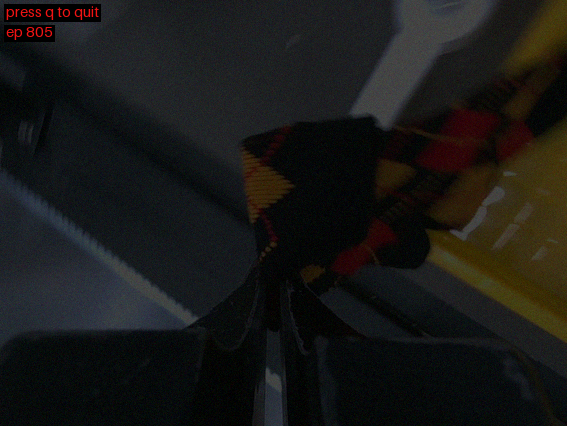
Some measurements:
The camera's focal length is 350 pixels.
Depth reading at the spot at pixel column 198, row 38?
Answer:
12.0 inches
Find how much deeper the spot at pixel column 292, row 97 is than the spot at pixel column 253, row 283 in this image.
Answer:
7.1 inches
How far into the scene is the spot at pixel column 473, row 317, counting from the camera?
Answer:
11.0 inches
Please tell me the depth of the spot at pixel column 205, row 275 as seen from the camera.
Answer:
13.5 inches
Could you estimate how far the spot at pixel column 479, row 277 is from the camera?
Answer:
8.4 inches
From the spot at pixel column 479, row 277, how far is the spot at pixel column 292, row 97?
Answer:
7.6 inches
